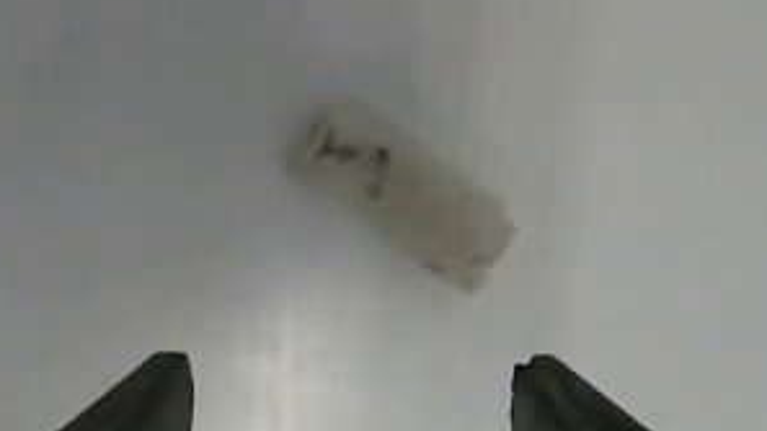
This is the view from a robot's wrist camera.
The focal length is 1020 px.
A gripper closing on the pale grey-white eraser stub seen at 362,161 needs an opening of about 2.3cm.
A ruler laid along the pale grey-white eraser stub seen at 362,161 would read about 5.5cm.
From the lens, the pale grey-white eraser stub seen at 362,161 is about 23.7cm away.
